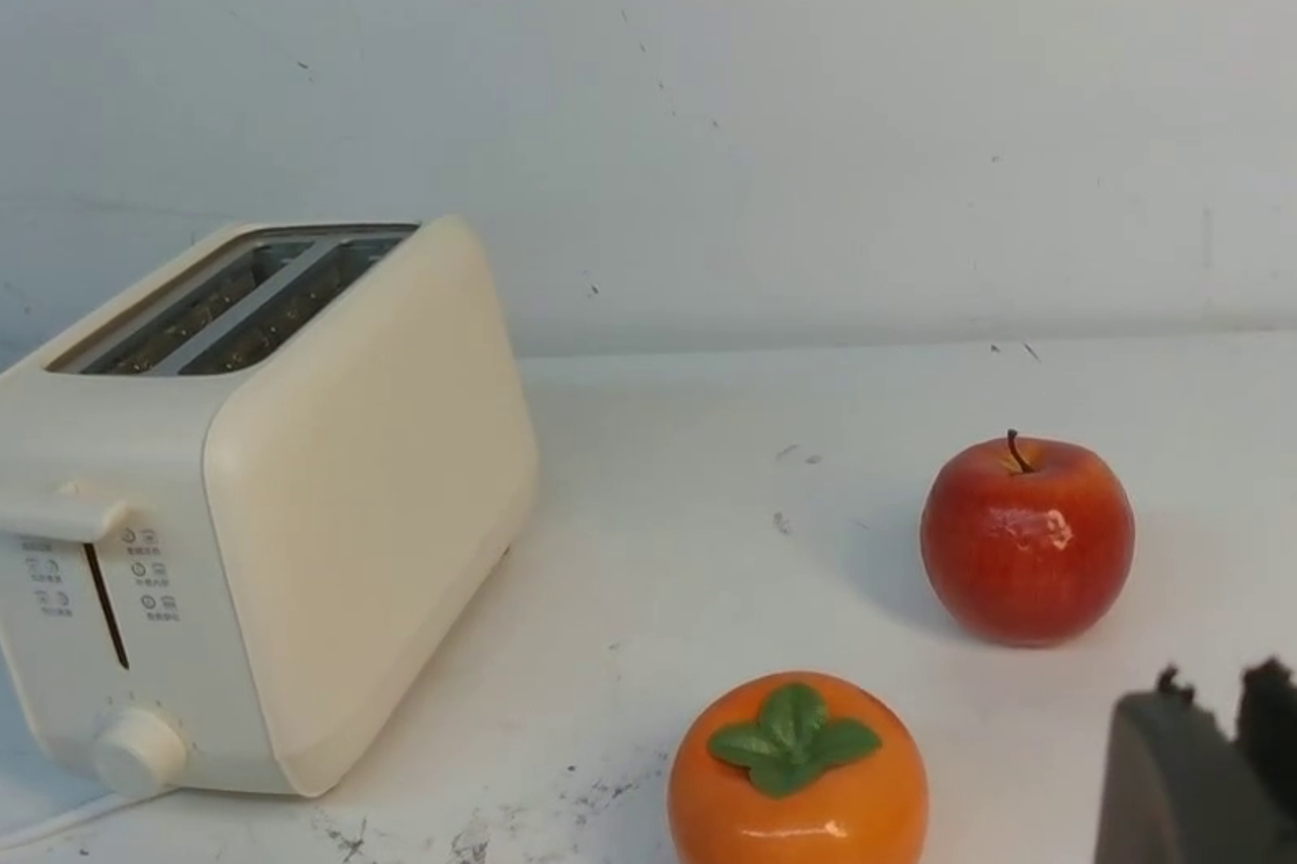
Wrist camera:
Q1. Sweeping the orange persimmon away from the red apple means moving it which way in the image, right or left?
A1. left

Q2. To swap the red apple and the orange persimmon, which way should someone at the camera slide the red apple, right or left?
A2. left

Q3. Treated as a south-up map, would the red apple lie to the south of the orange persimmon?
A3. yes

